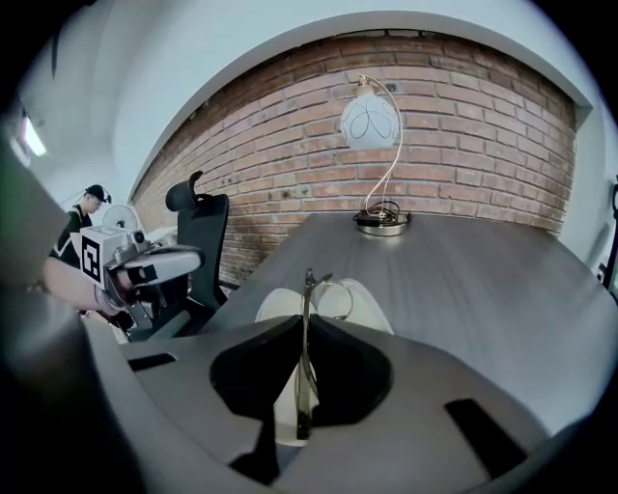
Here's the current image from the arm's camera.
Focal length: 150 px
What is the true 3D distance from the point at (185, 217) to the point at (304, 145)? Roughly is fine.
30 in.

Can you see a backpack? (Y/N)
N.

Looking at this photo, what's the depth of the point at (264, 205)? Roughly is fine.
28 in.

